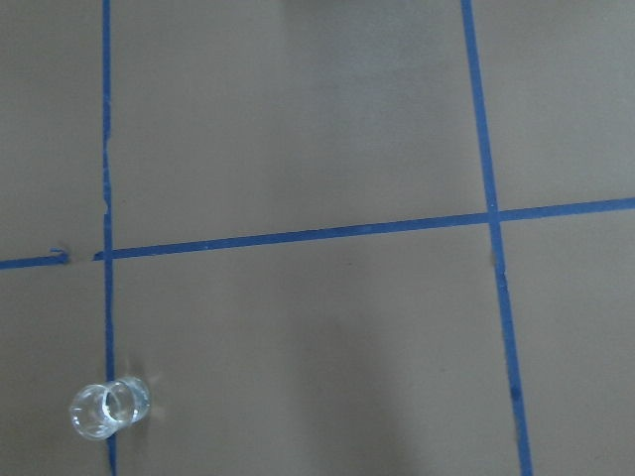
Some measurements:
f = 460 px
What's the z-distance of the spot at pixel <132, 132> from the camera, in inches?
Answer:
20.2 in
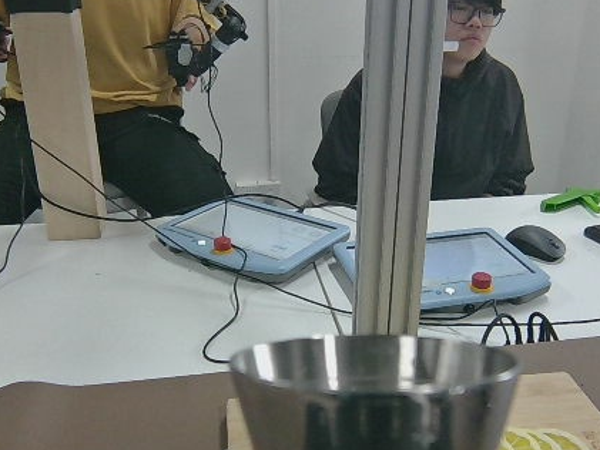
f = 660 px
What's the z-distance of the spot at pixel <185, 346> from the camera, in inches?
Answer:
35.3 in
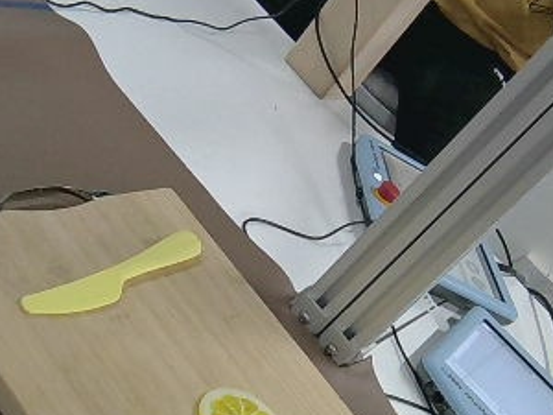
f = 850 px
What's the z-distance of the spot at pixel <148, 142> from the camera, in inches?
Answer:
28.8 in
